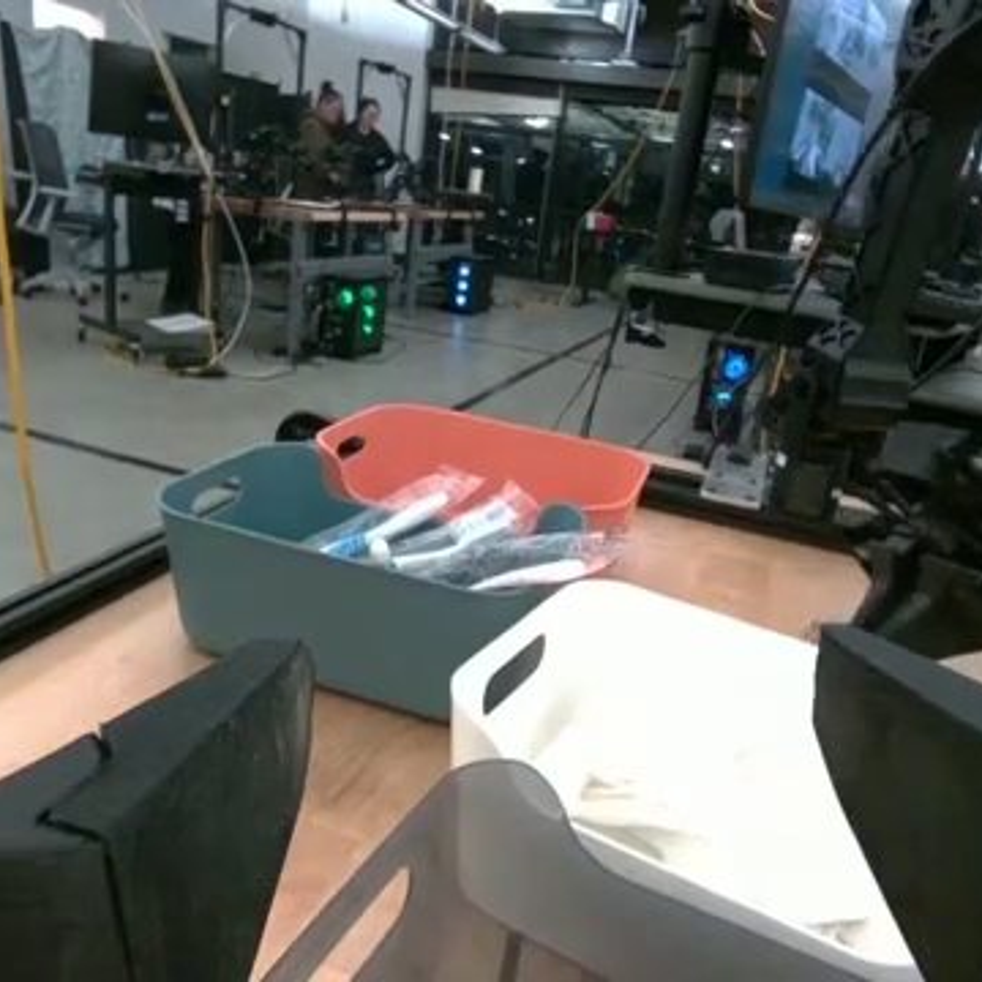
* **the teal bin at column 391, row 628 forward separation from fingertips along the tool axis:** 25 cm
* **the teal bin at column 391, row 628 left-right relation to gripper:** left
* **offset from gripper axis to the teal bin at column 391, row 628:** left 5 cm; down 13 cm
